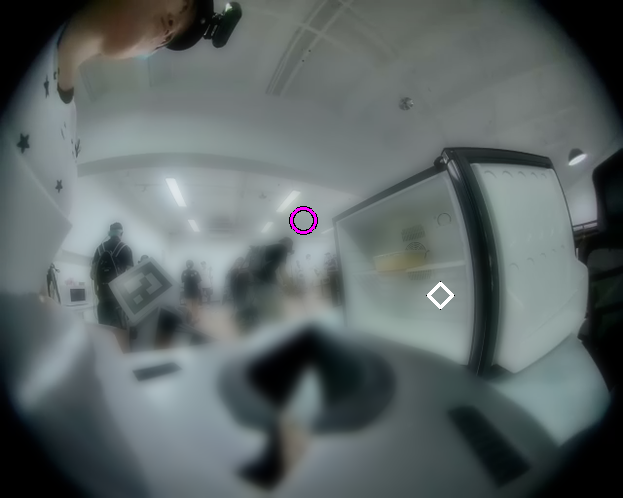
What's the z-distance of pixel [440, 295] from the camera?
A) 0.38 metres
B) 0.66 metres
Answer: A) 0.38 metres
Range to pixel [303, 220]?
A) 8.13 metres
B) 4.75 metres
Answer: B) 4.75 metres
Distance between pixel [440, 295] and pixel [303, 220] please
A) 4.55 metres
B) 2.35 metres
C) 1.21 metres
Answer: A) 4.55 metres
